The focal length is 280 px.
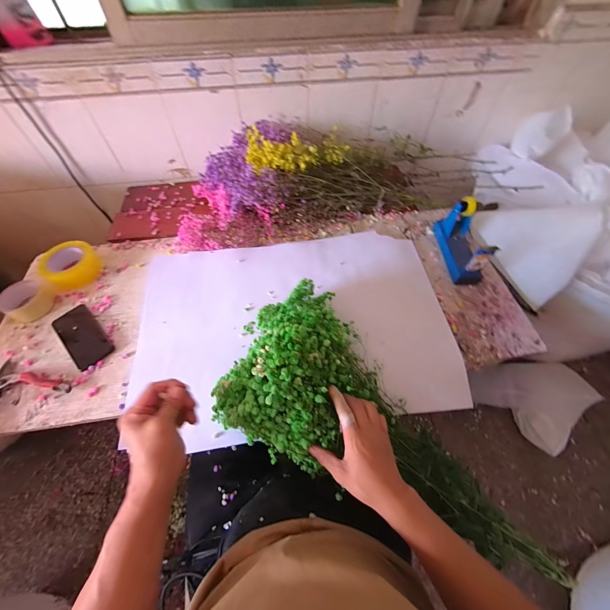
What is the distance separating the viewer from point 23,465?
3.400 ft

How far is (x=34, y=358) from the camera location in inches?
23.49

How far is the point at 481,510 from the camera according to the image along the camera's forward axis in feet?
1.630

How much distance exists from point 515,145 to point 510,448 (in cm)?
109.2

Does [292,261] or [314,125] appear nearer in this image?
[292,261]

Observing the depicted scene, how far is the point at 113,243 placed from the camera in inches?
30.85

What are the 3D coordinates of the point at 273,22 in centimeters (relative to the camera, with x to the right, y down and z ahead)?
(-7.9, -69.9, 68.6)

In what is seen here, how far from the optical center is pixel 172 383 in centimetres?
37.6

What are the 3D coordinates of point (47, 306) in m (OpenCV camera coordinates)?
(-0.617, 0.004, 0.664)

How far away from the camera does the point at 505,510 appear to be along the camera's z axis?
971 mm

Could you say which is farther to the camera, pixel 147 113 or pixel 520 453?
pixel 520 453

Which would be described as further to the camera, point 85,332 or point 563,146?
point 563,146

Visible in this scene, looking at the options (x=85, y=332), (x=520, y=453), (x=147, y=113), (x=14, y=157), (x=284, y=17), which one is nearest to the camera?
(x=85, y=332)

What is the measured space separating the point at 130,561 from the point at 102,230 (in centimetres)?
111.3

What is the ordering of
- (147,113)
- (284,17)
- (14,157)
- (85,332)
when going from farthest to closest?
(14,157)
(147,113)
(284,17)
(85,332)

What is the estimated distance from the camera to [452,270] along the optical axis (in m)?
0.699

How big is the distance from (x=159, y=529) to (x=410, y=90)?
1150mm

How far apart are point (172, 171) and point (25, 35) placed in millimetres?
431

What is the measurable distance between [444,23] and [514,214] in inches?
21.68

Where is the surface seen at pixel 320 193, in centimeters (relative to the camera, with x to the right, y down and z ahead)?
(3.9, -29.1, 72.2)

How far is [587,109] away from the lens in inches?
34.97

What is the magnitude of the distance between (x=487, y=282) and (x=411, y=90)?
619 mm

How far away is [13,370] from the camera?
58.0 cm
